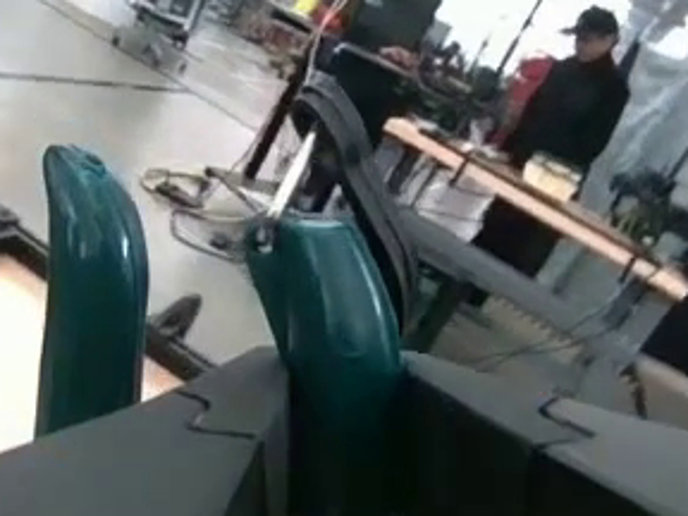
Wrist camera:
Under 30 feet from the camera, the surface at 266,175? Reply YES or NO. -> YES
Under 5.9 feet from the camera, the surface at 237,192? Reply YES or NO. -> NO
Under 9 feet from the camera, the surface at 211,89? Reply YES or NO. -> NO
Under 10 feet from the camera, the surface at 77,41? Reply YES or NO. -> NO
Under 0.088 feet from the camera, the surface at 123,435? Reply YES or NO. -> NO
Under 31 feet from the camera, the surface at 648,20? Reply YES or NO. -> YES
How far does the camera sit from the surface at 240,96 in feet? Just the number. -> 17.1
